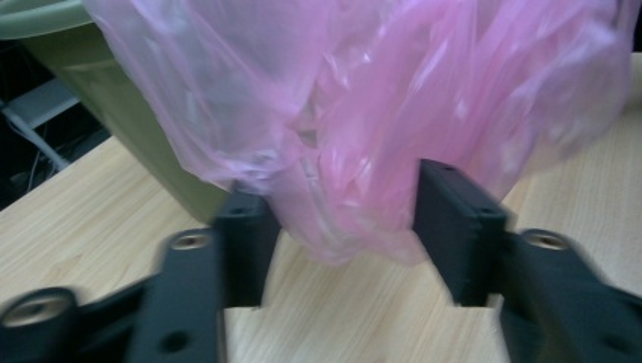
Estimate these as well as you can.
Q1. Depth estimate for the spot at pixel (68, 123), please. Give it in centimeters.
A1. 182.5cm

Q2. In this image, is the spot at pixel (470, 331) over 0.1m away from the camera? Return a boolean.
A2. true

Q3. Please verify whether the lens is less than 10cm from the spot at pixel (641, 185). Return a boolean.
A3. false

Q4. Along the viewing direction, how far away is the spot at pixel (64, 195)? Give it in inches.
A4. 15.5in

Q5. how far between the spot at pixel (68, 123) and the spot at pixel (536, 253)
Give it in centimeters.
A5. 230.7cm

